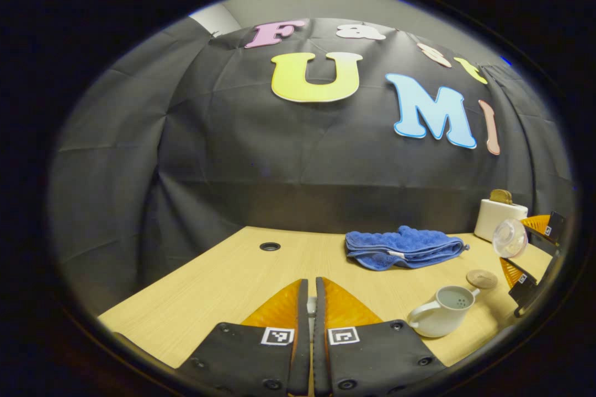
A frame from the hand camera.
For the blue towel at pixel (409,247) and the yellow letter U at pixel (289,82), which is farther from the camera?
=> the yellow letter U
